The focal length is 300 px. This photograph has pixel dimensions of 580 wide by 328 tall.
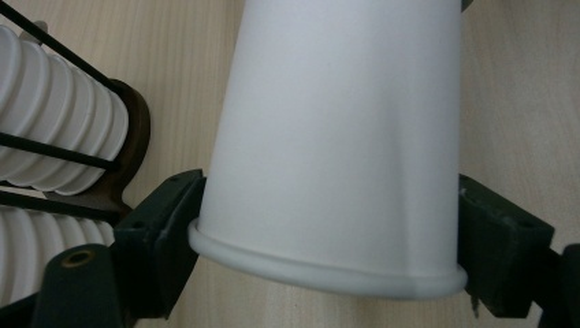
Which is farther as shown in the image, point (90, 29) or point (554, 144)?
point (90, 29)

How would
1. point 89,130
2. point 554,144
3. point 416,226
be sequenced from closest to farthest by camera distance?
point 416,226 → point 554,144 → point 89,130

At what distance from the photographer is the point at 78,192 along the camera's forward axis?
0.684 feet

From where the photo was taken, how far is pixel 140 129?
21.5 centimetres

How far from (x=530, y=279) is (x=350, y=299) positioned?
10.3 cm

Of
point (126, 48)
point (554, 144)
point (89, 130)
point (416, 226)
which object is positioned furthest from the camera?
point (126, 48)

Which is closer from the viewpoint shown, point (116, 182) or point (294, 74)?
point (294, 74)

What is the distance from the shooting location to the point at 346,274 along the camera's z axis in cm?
5.5

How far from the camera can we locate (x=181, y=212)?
0.071m

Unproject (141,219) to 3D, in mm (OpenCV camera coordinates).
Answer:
(-32, 12, 64)

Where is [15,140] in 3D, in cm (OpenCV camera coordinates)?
(-14.2, -1.3, 15.2)

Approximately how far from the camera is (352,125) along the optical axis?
0.198ft

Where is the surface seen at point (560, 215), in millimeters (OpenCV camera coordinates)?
(125, 24, 137)

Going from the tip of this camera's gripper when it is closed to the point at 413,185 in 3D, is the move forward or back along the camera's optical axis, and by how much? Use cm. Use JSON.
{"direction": "back", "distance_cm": 5.2}

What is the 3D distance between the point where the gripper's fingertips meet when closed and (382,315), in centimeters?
8.3

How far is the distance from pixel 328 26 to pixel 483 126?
0.132 metres

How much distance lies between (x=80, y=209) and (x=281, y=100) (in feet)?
0.551

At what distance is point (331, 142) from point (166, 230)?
0.040m

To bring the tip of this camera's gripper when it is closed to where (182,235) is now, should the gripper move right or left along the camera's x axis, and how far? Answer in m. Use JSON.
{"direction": "left", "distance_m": 0.036}

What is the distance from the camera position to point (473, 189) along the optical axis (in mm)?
74

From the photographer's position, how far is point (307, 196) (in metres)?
0.059

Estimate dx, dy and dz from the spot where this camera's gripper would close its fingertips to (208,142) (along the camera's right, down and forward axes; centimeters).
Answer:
(-6.6, -2.2, 9.2)

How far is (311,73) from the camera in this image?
6.3 cm

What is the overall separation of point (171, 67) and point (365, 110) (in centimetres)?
21.8

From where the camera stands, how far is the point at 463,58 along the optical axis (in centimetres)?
16.9

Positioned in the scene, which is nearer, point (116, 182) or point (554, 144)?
point (554, 144)

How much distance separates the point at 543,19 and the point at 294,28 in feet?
0.573
